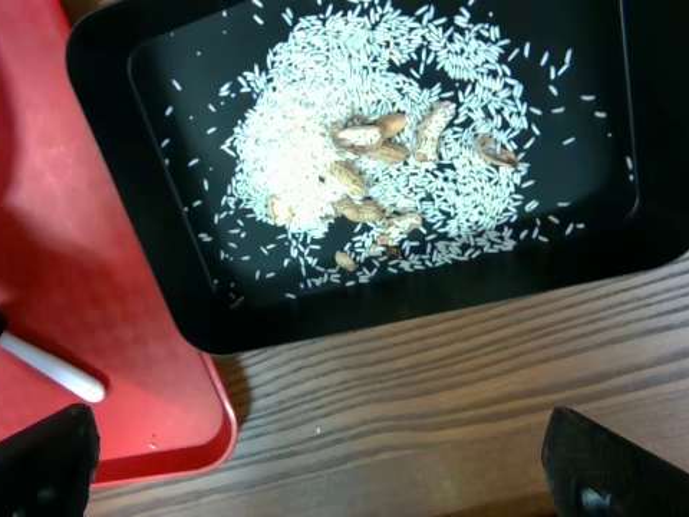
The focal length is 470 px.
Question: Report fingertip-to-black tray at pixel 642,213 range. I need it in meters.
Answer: 0.230

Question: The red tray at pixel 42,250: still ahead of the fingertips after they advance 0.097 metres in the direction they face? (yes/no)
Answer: yes

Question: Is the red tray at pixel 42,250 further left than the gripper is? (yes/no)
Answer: yes

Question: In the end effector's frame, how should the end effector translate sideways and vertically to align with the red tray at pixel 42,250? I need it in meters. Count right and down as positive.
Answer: -0.184, 0.051

